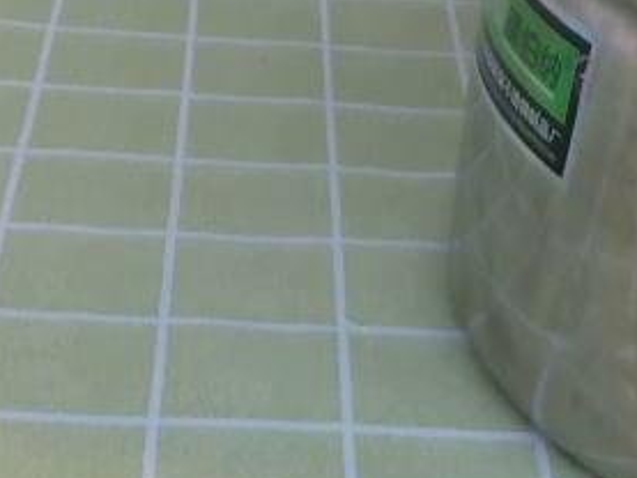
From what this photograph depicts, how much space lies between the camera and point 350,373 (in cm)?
39.8

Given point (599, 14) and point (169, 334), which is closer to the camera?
point (599, 14)

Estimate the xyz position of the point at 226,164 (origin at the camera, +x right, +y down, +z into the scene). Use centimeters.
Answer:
(-3.2, -2.6, 48.5)

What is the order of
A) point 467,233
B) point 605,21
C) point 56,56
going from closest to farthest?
point 605,21 < point 467,233 < point 56,56

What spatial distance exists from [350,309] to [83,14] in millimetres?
209

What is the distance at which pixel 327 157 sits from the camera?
495mm

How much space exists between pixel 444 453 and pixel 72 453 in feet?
0.326

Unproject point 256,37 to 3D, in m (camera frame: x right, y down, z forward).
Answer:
(-0.025, -0.079, 0.564)

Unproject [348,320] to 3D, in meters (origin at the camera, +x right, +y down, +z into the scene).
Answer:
(0.009, 0.025, 0.418)

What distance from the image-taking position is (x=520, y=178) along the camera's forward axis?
346 millimetres

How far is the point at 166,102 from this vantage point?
517 millimetres

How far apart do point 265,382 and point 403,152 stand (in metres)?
0.140

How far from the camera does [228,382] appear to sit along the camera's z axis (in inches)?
15.33

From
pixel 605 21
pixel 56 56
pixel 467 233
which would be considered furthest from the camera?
pixel 56 56

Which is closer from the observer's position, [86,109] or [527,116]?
[527,116]

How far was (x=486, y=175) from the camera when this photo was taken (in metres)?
0.370

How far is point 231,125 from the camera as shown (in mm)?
507

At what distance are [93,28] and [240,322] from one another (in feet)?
0.627

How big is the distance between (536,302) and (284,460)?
0.079 m

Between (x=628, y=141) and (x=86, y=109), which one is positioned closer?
(x=628, y=141)

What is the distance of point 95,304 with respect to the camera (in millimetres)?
414

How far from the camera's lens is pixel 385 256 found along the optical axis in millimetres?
447

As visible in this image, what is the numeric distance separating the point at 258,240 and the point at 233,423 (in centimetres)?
8.9
